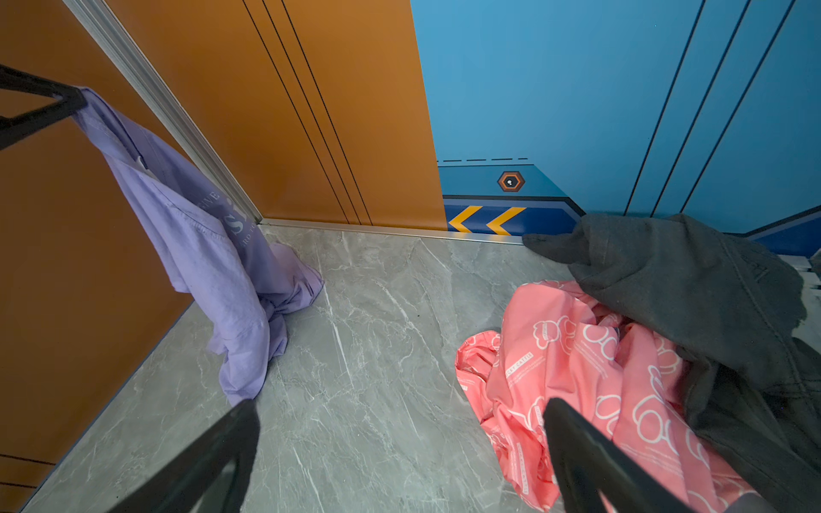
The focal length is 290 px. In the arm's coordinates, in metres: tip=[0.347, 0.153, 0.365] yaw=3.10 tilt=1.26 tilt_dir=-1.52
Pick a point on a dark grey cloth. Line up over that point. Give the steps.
Dark grey cloth: pixel (689, 283)
Going straight down, the gripper lands at: (474, 511)
Offset right in the picture ≈ 0.267 m
Offset up in the picture ≈ 0.159 m
Picture right, in the arm's axes = (cos(yaw), sin(yaw)) = (cos(3.10), sin(3.10)) = (-0.999, 0.042)
Picture up, in the arm's axes = (-sin(yaw), cos(yaw)) = (-0.042, -0.999)
Move = offset right × picture right + offset up × picture up = 0.267 × (-0.999, 0.042) + 0.159 × (-0.042, -0.999) = (-0.273, -0.148) m
Goal = tip + move = (0.347, 0.153) + (-0.273, -0.148) = (0.074, 0.005) m
Distance to move = √((-0.273)² + (-0.148)²) = 0.311 m
Lined up before the move (within 0.02 m)? 0.311 ≥ 0.02, so no
